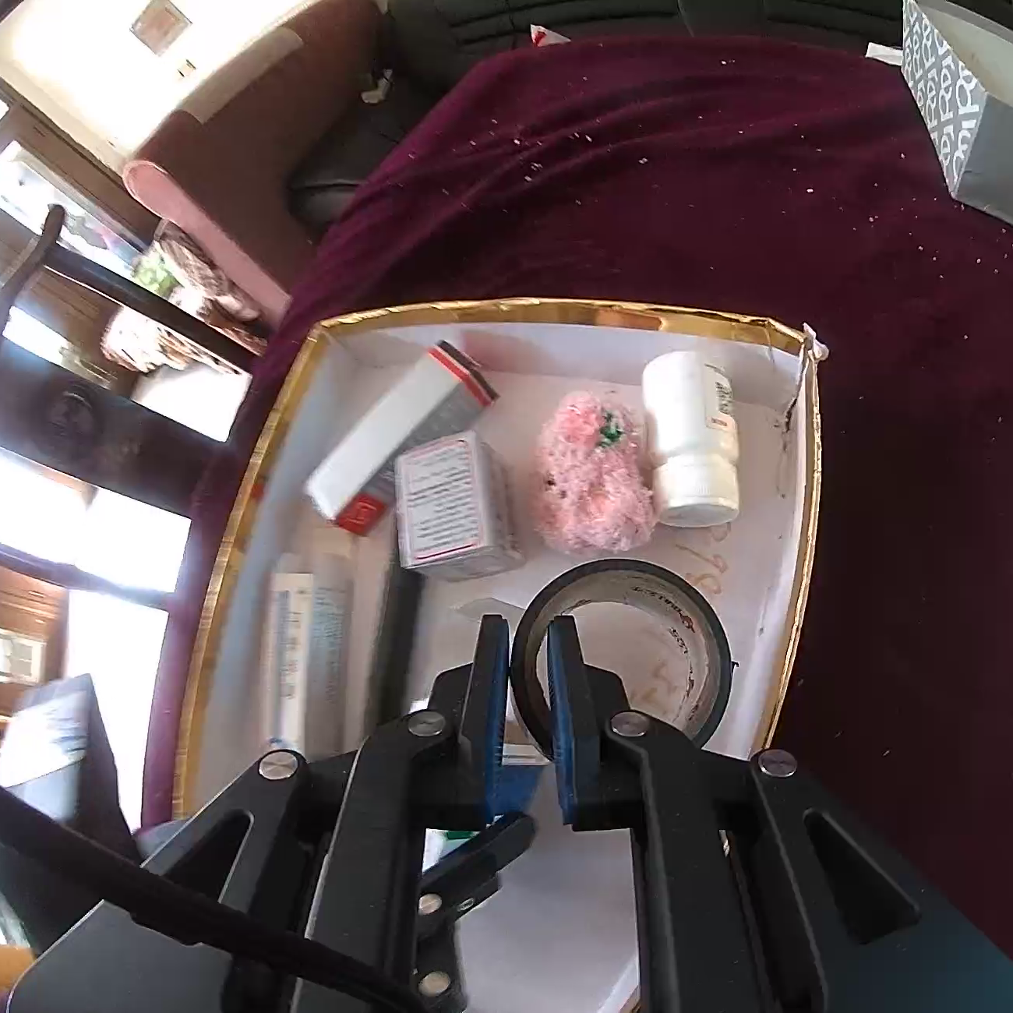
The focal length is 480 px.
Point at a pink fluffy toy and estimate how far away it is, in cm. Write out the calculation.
Location: (594, 483)
Endpoints: (536, 473), (643, 470)
Size in the image = √((643 - 536)² + (473 - 470)²) = 107 px
Physical size ≈ 3.7 cm
Distance = focal length · physical size / size in the image = 480 · 3.7 / 107 = 16.6 cm
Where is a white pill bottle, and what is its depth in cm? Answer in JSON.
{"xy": [692, 436], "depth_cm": 14.9}
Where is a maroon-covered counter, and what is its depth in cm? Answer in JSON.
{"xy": [898, 390], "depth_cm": 15.2}
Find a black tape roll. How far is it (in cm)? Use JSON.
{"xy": [626, 631], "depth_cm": 16.2}
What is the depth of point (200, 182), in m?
0.726
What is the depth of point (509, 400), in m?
0.209
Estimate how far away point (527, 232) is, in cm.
23.2
